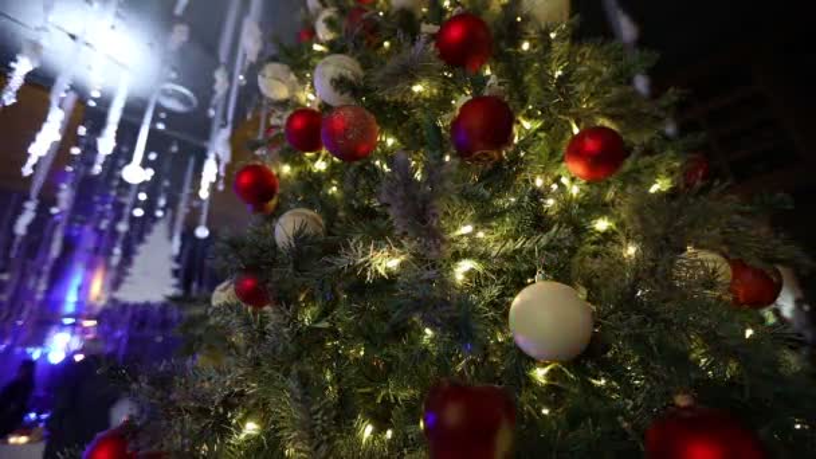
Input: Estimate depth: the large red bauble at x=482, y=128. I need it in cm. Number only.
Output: 50.2
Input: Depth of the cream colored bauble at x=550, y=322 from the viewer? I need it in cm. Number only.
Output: 42.5
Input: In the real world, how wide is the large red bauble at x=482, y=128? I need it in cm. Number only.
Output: 7.8
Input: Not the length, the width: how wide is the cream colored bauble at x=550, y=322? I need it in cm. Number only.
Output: 8.2
